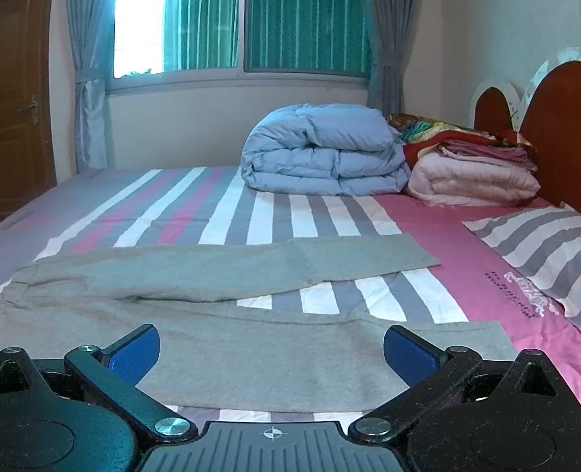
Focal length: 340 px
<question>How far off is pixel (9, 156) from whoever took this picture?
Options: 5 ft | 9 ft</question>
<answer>5 ft</answer>
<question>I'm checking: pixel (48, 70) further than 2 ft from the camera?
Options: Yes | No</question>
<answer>Yes</answer>
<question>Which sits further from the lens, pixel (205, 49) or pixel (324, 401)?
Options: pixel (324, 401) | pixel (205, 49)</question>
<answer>pixel (205, 49)</answer>
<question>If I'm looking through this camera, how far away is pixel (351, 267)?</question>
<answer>2 ft</answer>
